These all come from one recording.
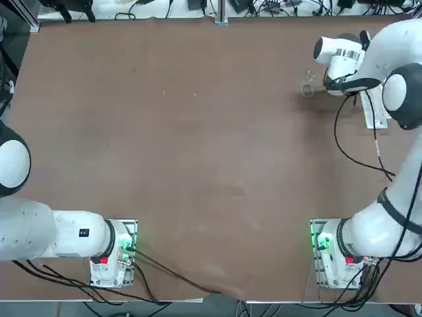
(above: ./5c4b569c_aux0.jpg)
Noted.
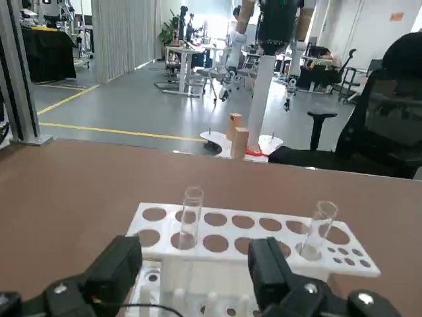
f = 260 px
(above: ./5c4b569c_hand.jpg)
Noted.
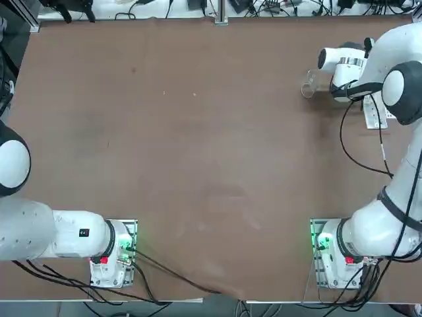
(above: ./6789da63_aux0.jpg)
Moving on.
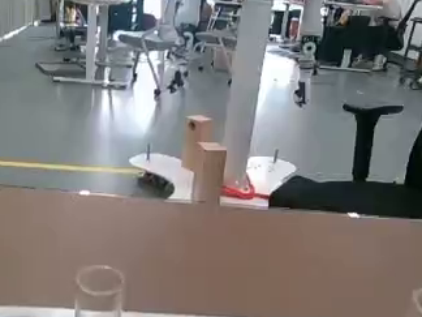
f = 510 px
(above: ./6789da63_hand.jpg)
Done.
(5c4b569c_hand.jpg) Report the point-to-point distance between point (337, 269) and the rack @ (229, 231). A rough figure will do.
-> 0.1 m
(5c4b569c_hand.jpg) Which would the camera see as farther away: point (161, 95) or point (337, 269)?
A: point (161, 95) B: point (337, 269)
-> A
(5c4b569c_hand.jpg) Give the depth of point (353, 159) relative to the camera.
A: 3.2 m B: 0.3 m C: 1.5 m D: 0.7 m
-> C
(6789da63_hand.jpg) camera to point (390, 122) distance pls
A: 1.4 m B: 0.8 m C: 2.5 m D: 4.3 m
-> D
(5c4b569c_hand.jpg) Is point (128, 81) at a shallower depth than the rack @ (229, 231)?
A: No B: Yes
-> A
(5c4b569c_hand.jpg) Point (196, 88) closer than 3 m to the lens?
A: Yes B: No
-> B
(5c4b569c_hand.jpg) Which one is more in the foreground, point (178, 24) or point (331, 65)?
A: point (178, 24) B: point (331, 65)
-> A
